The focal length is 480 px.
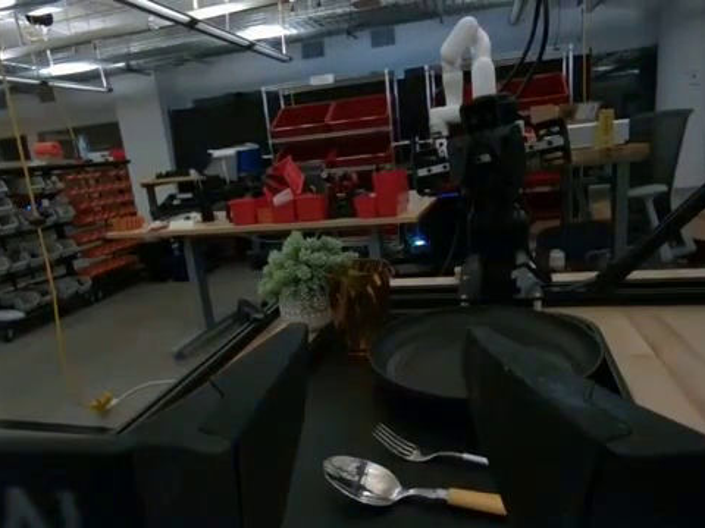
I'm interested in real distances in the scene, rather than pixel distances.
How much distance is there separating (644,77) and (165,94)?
4.76m

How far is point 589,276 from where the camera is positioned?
75.5cm

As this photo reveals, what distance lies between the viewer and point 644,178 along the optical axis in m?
2.15

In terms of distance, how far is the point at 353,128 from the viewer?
12.053 ft

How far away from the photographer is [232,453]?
0.182ft

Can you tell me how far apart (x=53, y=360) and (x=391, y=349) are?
3.16 metres

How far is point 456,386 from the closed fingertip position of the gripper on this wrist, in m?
0.43

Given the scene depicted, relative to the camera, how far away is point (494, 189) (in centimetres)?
59.8

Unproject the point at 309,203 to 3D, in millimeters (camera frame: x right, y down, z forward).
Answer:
(-195, -273, 2140)

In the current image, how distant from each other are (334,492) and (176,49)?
5.45 m

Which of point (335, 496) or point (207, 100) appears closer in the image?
point (335, 496)

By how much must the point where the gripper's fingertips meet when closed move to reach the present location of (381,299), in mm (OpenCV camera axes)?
(28, 27, 517)

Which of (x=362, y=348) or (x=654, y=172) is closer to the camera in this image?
(x=362, y=348)

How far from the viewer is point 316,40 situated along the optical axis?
4885 mm

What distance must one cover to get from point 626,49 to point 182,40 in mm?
4285

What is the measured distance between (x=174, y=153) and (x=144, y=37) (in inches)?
46.15

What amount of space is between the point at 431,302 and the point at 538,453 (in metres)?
0.69

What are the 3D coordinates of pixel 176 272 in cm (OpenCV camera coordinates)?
(-164.9, 7.6, 445.7)

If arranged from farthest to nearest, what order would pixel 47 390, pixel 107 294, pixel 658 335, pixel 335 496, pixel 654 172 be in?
pixel 107 294, pixel 47 390, pixel 654 172, pixel 658 335, pixel 335 496

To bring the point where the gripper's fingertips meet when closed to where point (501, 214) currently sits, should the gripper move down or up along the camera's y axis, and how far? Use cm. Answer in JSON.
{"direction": "up", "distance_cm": 9.1}

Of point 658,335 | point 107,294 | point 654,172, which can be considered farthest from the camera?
point 107,294

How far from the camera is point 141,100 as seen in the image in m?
5.03

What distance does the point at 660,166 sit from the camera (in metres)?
2.15

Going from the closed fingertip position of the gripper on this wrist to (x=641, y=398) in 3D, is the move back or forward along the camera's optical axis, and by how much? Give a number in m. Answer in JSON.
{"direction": "forward", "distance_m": 0.351}

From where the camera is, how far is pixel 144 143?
5066 mm

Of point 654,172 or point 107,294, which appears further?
point 107,294

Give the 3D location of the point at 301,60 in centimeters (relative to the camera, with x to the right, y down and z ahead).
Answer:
(-52.4, -210.1, 491.6)
